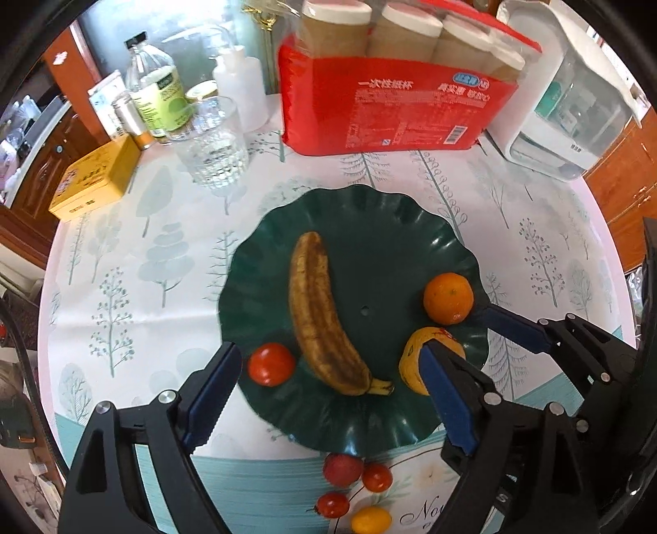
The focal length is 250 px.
How far is the brown-spotted banana from where the picture was taken?
around 7.2 inches
Compare the depth of the dark green scalloped plate and the red tomato; which is closer to the camera?
the red tomato
Exceeds 0.6 inches in width: the red tomato? Write 1 for yes and 0 for no.
1
What is the direct line distance between the dark green scalloped plate at (369, 230) and the brown-spotted banana at (318, 311)?
around 4.1 inches
